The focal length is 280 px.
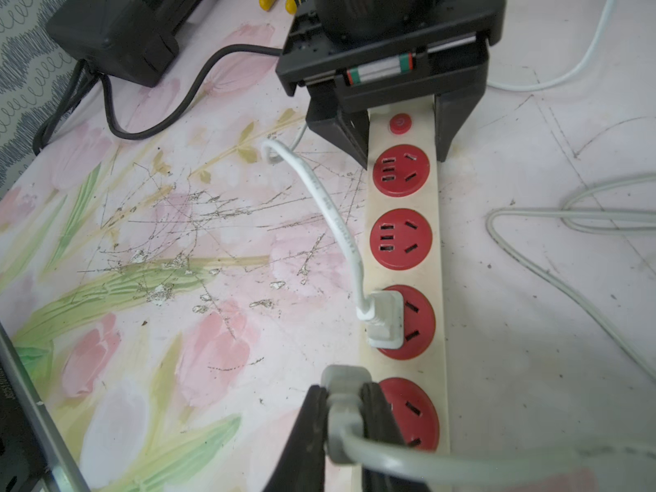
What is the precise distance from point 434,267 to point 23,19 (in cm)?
60.6

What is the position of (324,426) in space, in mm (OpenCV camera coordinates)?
(-1, 47, 78)

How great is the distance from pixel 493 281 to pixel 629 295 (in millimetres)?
67

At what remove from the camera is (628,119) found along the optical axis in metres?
0.17

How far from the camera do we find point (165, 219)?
0.934 ft

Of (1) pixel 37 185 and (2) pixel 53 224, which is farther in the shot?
(1) pixel 37 185

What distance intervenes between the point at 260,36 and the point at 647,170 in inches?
15.05

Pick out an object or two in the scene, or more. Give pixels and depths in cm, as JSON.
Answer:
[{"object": "grey plug", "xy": [345, 384], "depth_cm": 9.2}, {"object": "cream power strip", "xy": [403, 197], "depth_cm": 17.4}, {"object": "end socket", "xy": [413, 413], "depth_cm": 13.2}, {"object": "white plug", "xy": [386, 316], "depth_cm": 13.6}]

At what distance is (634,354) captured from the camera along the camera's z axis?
13.5 centimetres

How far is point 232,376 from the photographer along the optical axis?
0.21m

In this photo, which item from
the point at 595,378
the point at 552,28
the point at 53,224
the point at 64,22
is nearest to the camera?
the point at 595,378

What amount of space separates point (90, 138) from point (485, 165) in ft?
1.57

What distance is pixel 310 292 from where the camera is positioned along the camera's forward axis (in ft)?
0.68

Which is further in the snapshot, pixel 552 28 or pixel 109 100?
pixel 109 100

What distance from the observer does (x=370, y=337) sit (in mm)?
143

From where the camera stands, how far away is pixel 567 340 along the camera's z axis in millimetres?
147

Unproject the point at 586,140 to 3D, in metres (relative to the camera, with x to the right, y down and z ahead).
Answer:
(0.175, -0.066, 0.177)

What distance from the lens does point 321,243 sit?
0.714 feet
